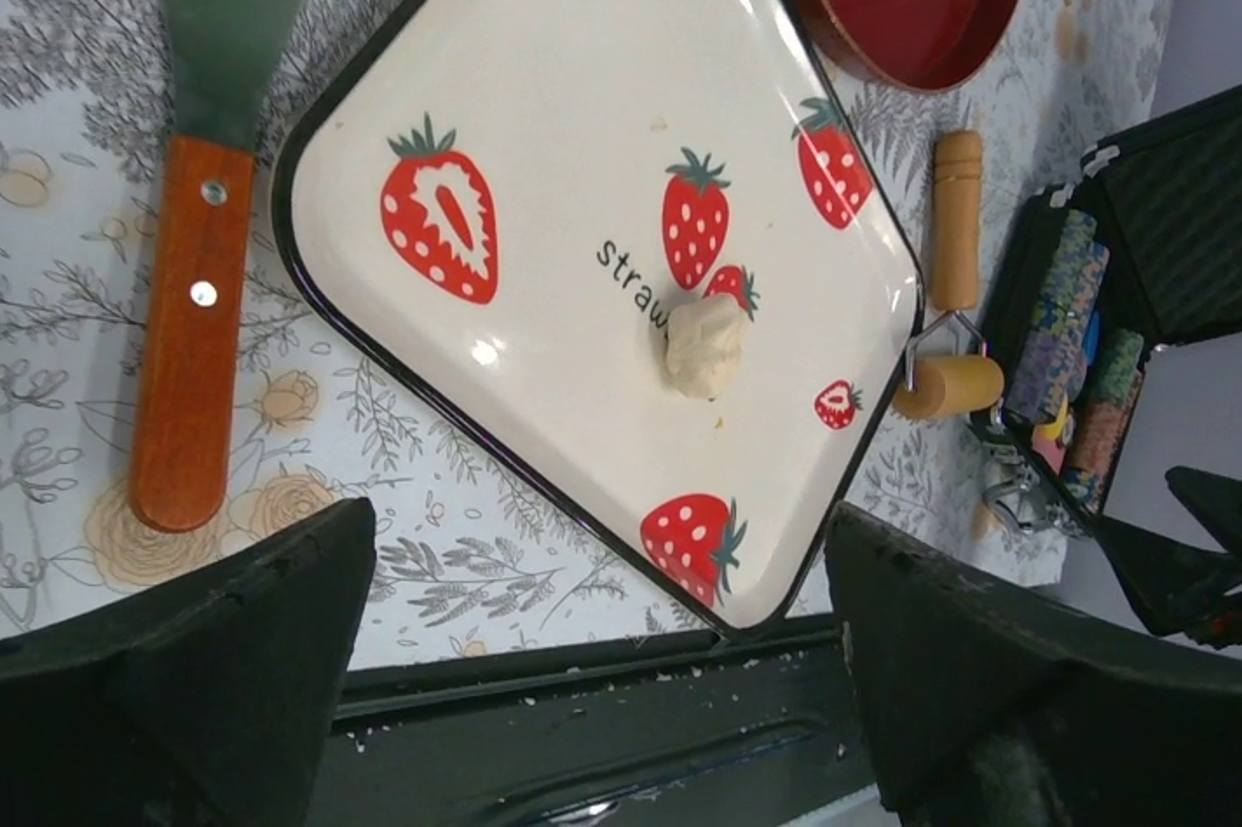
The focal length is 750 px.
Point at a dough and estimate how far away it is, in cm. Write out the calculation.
Location: (705, 321)
Endpoints: (697, 396), (711, 296)
Span in pixels = √((711 − 697)² + (396 − 296)²) = 101 px
Physical span ≈ 4.6 cm
Depth = focal length × physical span ÷ span in pixels = 750 × 4.6 ÷ 101 = 34.2 cm
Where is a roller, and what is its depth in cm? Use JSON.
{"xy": [951, 382], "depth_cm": 47.7}
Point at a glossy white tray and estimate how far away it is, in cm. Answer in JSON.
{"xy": [499, 224], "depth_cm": 29.3}
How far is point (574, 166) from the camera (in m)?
0.31
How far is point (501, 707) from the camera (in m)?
0.33
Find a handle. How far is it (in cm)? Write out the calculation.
Location: (185, 391)
Endpoints: (172, 530), (214, 143)
Span in pixels = √((214 − 172)² + (530 − 143)²) = 389 px
Physical span ≈ 11.4 cm
Depth = focal length × physical span ÷ span in pixels = 750 × 11.4 ÷ 389 = 22.0 cm
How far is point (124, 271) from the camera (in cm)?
21.8
